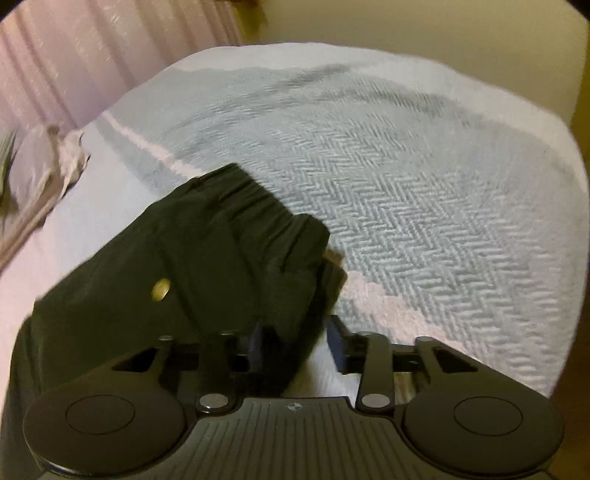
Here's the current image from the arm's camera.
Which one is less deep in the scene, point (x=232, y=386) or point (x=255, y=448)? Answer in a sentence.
Point (x=255, y=448) sits closer.
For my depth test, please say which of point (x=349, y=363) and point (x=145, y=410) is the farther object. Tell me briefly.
point (x=349, y=363)
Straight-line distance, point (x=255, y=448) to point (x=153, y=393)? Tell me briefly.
Approximately 2.9 cm.
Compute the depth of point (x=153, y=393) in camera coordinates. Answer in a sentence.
That's 5.2 cm.
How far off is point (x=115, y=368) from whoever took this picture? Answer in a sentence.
It's 6.2 cm away.
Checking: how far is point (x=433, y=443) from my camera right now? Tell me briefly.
3.7 cm or so.
